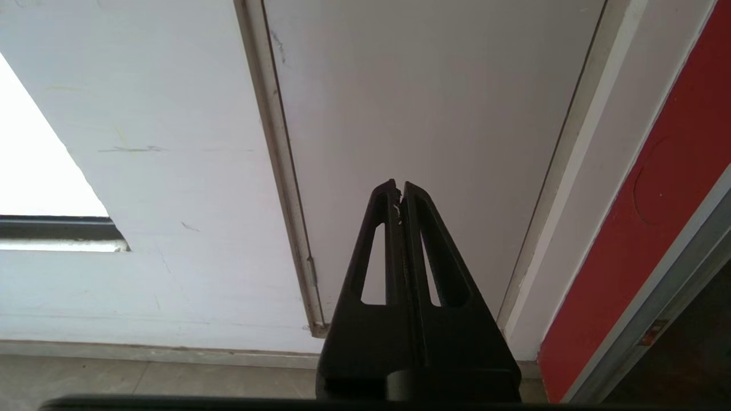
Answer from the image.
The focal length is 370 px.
Camera-to-surface at 20,345 range? Answer: 121.9 cm
How far would I have to move to get from the surface at 20,345 to the floor at 143,377 in a straight line? Answer: 44.5 cm
What's the depth to the floor at 143,377? Answer: 116.7 cm
Which one is more distant from the lens: the surface at 23,199 or the surface at 655,28? Answer: The surface at 23,199
The surface at 549,299 — depth? Answer: 89.3 cm
Quick one: depth of the surface at 59,193? Answer: 87.2 cm
Estimate how far from the lens the surface at 369,52 is. Answer: 58.9 cm
